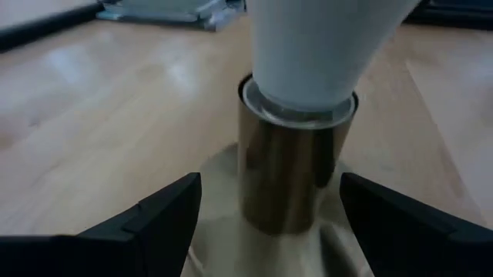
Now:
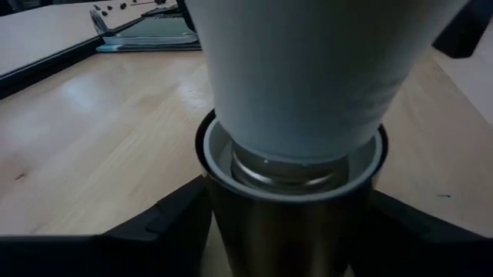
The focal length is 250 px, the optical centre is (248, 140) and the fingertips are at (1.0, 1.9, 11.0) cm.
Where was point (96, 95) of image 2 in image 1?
[91, 63]
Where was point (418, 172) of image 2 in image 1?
[373, 150]
